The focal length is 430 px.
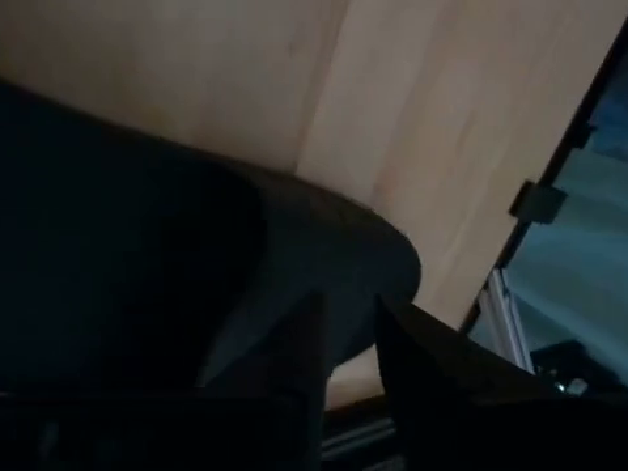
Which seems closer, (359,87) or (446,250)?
(359,87)

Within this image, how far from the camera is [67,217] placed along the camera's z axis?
0.119m

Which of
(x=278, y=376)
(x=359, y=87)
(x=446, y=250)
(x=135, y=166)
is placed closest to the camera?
(x=278, y=376)

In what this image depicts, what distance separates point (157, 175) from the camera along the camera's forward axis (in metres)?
0.126

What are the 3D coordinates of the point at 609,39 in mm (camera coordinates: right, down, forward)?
(187, -124, 267)

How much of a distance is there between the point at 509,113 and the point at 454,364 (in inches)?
8.64

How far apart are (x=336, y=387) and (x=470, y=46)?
211mm

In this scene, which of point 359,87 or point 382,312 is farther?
point 359,87

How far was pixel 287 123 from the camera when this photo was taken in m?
0.163

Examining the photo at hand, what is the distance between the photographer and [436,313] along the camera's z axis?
0.989ft

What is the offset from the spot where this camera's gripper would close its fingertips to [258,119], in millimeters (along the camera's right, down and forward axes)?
(-30, -63, 46)

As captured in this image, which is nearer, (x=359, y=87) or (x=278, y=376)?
(x=278, y=376)

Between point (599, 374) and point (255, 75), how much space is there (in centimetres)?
50.2

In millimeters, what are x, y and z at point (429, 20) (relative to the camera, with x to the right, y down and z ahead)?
(49, -91, 180)

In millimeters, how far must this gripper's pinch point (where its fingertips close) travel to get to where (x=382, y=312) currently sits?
15

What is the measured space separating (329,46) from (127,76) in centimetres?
7.3

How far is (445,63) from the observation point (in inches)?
7.74

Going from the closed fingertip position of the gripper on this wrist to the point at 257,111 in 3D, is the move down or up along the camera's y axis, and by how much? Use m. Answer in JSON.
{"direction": "up", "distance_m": 0.065}

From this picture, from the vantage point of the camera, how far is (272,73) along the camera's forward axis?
15.0cm

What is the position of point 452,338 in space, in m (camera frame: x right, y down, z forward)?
(0.025, 0.019, 0.076)

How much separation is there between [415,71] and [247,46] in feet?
0.271

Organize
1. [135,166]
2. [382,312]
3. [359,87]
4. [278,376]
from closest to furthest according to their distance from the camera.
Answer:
[278,376] < [382,312] < [135,166] < [359,87]

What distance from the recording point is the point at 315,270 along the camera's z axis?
0.159 metres

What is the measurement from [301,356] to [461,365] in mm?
25

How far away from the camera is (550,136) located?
0.282 m

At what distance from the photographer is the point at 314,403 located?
0.242 ft

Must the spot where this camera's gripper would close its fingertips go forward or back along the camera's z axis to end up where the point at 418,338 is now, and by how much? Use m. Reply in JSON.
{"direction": "back", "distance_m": 0.033}
